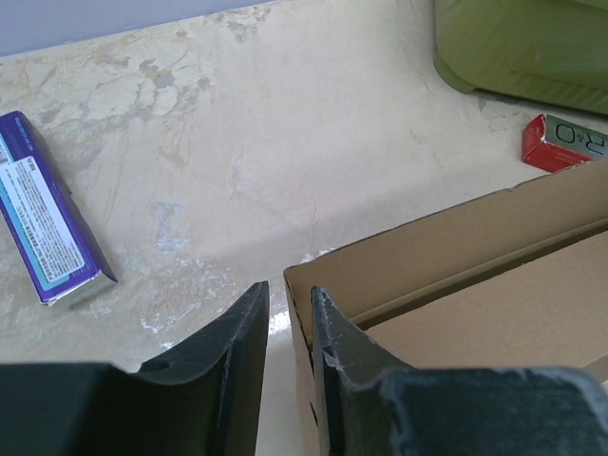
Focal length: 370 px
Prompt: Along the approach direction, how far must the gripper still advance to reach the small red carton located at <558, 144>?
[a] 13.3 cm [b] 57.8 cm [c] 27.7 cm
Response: [c]

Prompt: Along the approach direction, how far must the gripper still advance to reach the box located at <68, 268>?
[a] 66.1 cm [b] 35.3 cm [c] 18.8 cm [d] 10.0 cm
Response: [d]

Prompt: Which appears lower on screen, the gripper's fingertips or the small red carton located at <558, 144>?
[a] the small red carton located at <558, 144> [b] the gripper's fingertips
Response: [b]

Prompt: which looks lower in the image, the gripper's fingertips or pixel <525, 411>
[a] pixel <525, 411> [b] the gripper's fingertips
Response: [a]

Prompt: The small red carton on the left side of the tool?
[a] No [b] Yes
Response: [a]

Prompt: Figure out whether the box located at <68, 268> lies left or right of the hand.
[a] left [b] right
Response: [a]

